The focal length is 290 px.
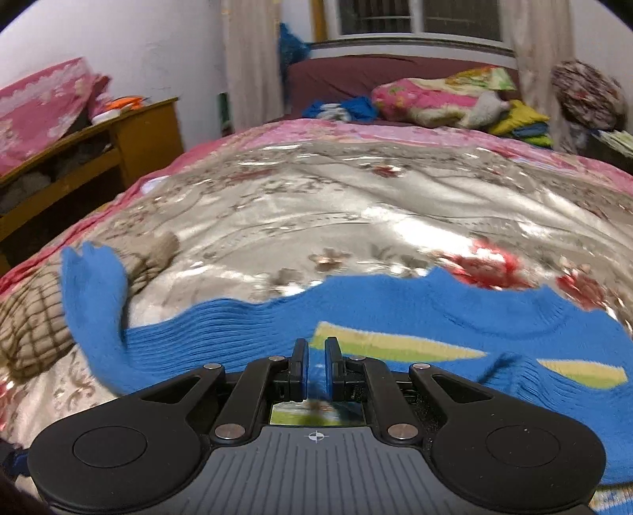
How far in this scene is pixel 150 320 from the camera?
237 millimetres

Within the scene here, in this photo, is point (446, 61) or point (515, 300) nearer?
point (515, 300)

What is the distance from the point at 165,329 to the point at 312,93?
2.03 metres

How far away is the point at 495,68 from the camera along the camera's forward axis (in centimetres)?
109.1

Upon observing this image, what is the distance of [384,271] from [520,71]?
1.88 metres

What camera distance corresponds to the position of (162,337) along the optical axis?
20.5 centimetres

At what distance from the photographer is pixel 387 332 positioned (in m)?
0.21

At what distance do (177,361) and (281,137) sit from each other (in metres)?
0.85

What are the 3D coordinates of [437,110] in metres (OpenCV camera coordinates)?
(0.578, -0.779, 1.179)

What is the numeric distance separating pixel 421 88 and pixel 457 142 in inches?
32.54

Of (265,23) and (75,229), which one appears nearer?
(75,229)

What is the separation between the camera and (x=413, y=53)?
146.9 cm

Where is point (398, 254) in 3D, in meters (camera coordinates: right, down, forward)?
(0.086, -0.020, 0.303)

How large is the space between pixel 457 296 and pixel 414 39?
206.7 centimetres

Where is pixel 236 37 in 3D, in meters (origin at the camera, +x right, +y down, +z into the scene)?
(-0.575, -1.678, 1.554)

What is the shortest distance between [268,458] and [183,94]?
2.22 metres

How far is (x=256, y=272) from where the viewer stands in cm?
28.8

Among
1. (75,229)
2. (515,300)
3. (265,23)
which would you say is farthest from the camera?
(265,23)

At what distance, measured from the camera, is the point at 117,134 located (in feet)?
2.91

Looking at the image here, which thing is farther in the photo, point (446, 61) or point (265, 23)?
point (265, 23)

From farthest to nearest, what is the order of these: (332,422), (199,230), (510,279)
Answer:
1. (199,230)
2. (510,279)
3. (332,422)

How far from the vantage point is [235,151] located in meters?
0.80

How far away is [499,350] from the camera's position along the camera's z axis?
0.611 ft
